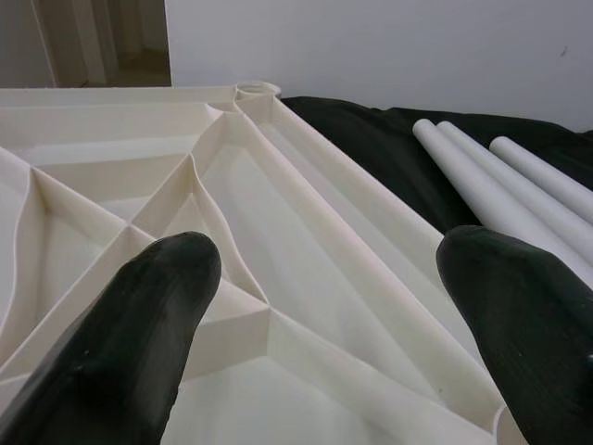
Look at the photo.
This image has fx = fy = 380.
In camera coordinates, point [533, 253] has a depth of 7.3 cm.
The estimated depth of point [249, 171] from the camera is 32.8 cm.
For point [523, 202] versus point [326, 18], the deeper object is point [326, 18].
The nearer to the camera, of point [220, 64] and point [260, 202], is point [260, 202].
